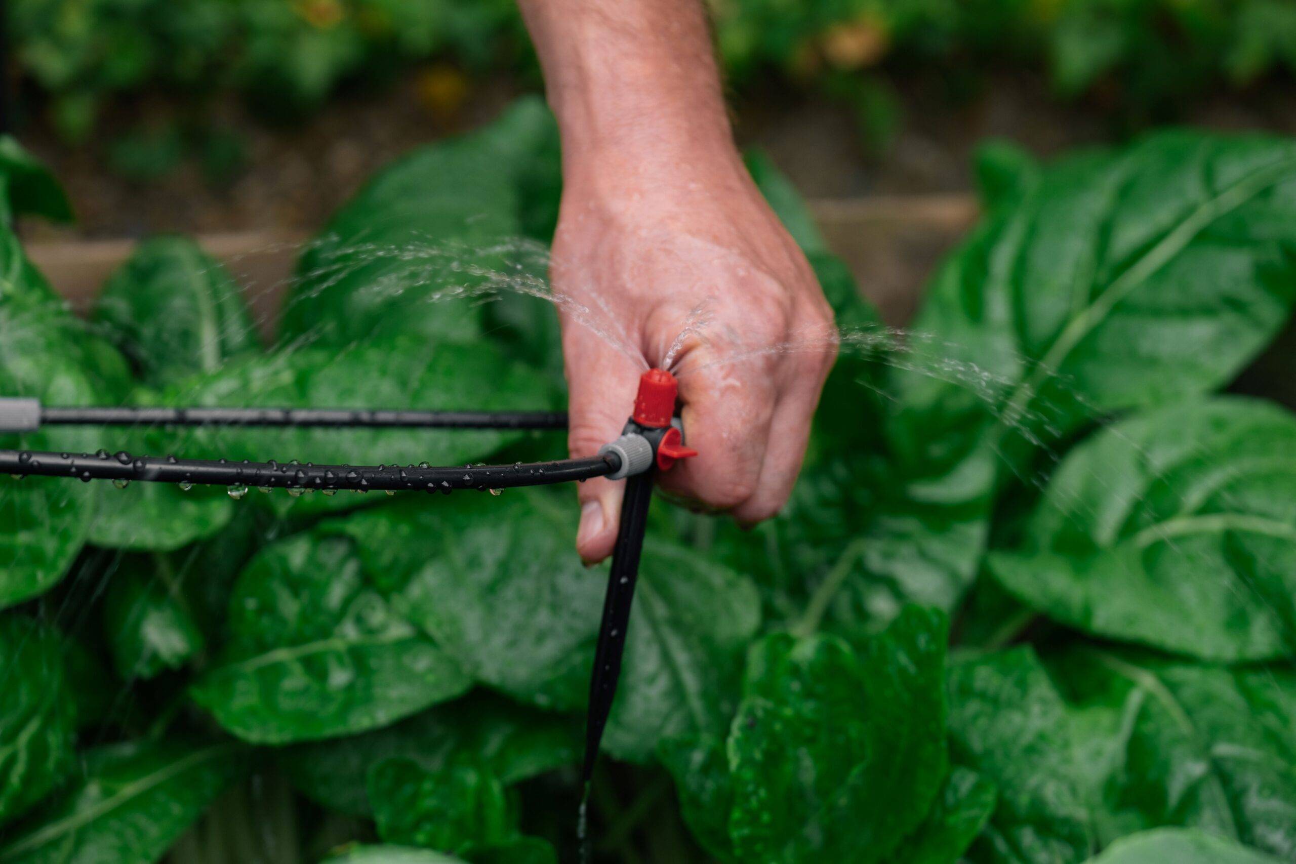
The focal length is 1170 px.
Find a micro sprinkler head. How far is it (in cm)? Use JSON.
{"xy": [651, 429], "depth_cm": 35.9}
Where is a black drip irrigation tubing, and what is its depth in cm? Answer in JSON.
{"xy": [316, 418], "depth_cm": 40.6}
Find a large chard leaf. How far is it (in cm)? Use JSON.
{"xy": [556, 606], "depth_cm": 46.3}
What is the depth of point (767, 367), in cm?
37.7
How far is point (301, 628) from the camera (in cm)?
47.0
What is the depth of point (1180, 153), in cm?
62.9
